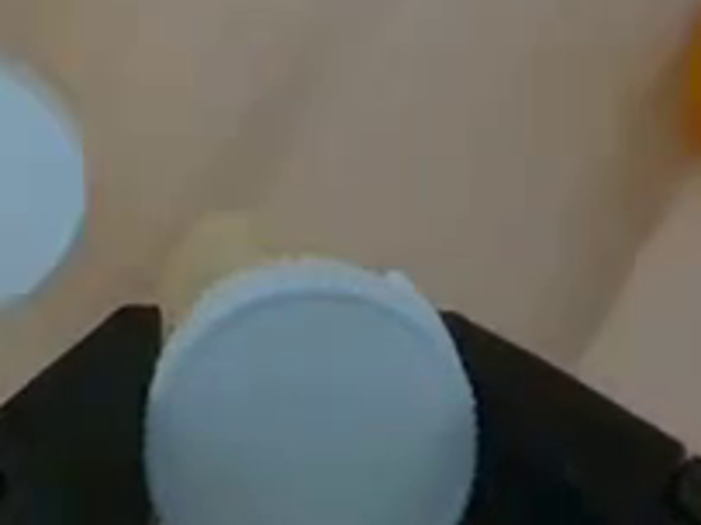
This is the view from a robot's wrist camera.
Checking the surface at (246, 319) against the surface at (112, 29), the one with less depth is the surface at (246, 319).
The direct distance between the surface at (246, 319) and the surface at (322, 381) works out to 0.008 metres.
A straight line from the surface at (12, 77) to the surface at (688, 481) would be 0.072 metres long.
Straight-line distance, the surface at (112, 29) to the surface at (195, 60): 0.014 metres.
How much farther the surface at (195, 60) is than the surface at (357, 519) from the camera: 0.087 metres.
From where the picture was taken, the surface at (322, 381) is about 0.087 metres away.
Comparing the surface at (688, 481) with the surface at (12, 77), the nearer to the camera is the surface at (688, 481).
